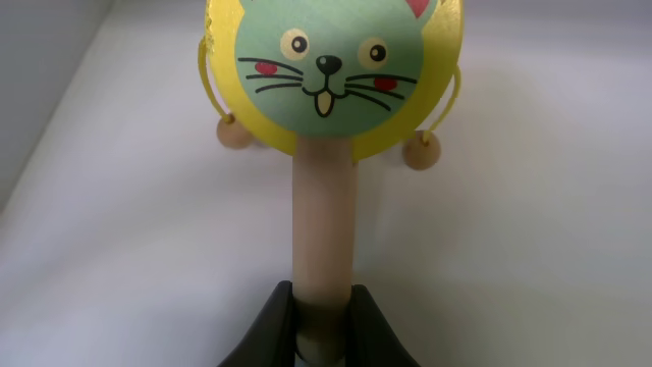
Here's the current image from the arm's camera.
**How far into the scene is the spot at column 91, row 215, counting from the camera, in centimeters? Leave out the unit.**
11.9

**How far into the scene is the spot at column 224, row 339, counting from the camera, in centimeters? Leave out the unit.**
10.2

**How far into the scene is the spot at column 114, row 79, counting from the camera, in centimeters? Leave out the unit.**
14.3

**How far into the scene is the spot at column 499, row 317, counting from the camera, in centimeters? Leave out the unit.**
10.4

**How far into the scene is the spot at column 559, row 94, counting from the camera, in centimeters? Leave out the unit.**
13.6

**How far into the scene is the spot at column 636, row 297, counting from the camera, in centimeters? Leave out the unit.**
10.5

